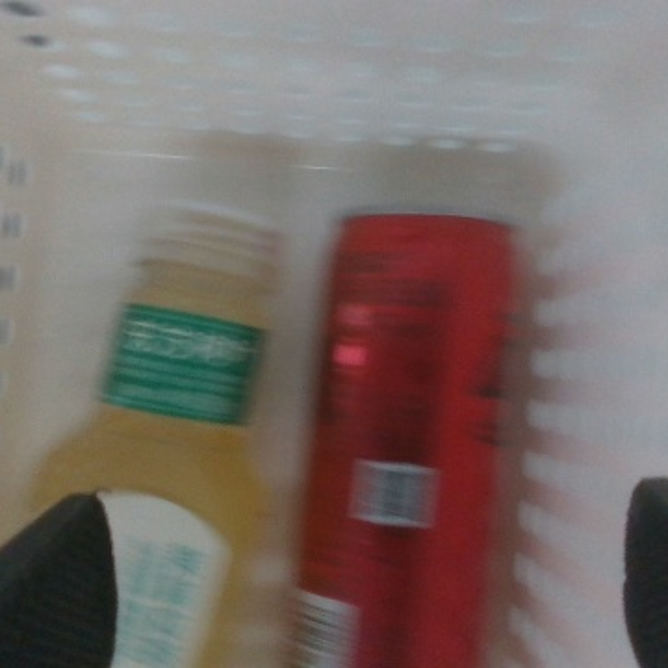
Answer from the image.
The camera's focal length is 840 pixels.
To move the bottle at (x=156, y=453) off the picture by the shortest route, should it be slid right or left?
left
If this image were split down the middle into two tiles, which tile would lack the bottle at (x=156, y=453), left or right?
right
